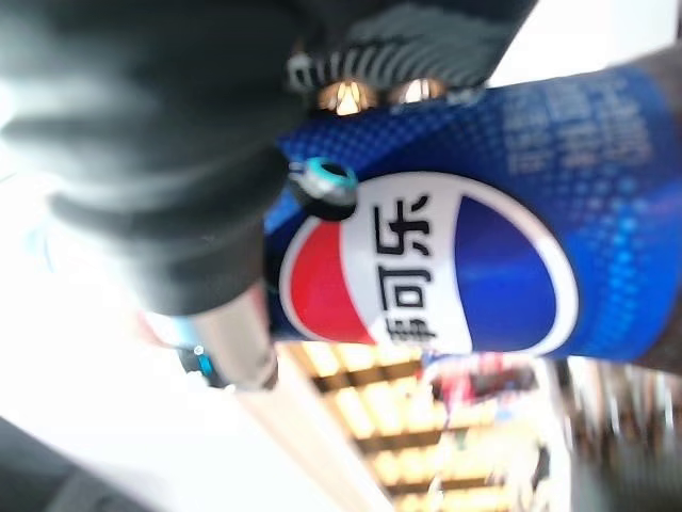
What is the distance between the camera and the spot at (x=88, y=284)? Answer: Approx. 0.094 m.
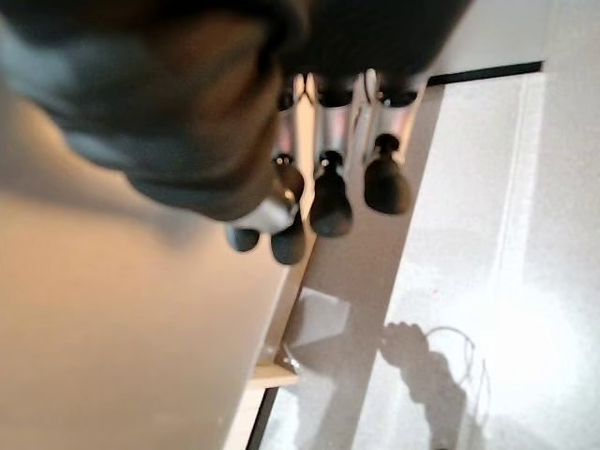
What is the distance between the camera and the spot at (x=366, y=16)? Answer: Approx. 0.073 m.
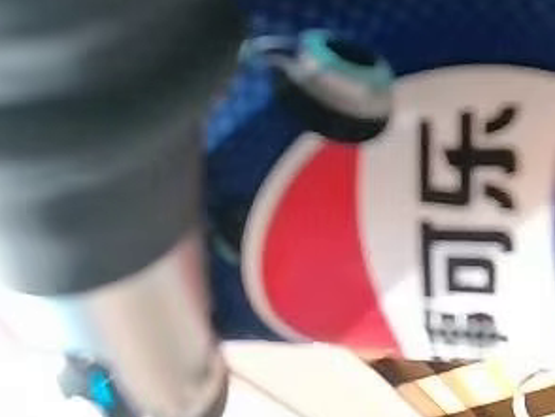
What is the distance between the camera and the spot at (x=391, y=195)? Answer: Approx. 0.084 m.
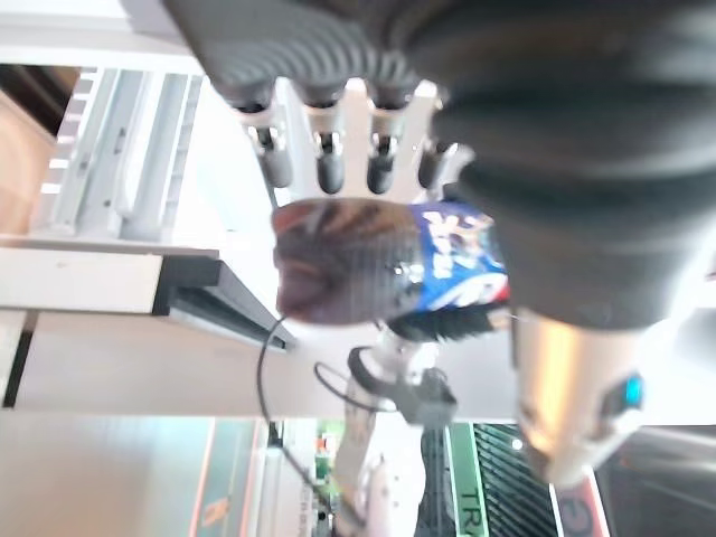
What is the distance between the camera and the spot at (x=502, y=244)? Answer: Approx. 0.069 m.
